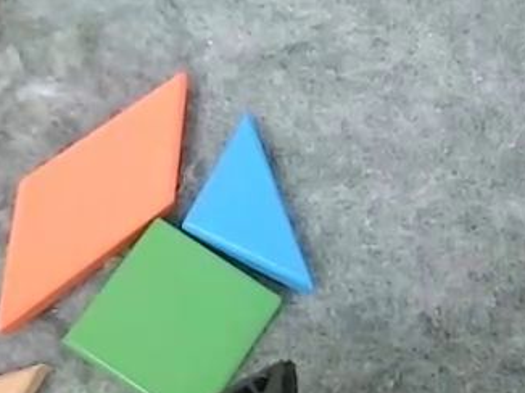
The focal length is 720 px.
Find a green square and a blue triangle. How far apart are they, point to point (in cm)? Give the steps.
Green square: at (176, 318), depth ~ 16.6 cm
Blue triangle: at (237, 213), depth ~ 17.5 cm
Offset in the image plane ~ 2.8 cm
Depth offset = 17.5 - 16.6 = 0.9 cm
Distance = sqrt(offset in the image plane**2 + depth offset**2) = sqrt(2.8**2 + 0.9**2) = 2.9 cm
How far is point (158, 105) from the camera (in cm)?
17.9
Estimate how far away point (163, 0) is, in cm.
19.3
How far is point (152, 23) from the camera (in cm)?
19.1
